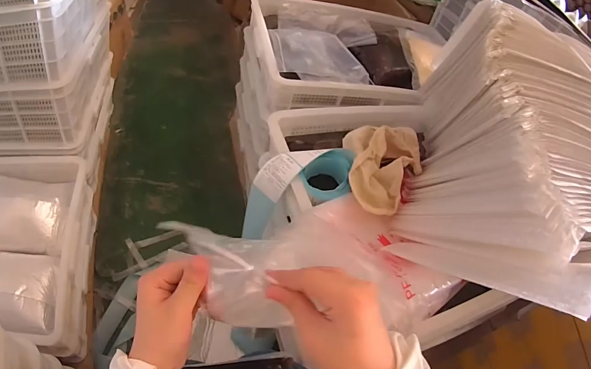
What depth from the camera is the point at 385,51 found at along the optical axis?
816 millimetres

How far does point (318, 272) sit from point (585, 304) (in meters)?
0.205

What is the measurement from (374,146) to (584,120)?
0.328m

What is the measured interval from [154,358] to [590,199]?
0.410m

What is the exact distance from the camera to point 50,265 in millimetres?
568

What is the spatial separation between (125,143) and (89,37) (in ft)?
1.802

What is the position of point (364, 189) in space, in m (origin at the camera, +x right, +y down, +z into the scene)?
(0.095, 0.007, 0.489)

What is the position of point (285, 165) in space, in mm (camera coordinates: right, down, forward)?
(-14, -26, 513)

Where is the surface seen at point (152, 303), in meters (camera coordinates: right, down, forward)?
(-0.114, 0.094, 0.257)

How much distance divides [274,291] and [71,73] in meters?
0.611

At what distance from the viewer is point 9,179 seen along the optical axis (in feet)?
1.984

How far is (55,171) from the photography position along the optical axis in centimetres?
64.2

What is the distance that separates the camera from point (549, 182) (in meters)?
0.254

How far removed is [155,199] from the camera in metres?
1.041

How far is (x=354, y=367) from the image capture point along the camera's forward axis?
0.775 ft

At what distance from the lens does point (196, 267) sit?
269mm

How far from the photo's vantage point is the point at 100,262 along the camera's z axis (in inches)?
34.76
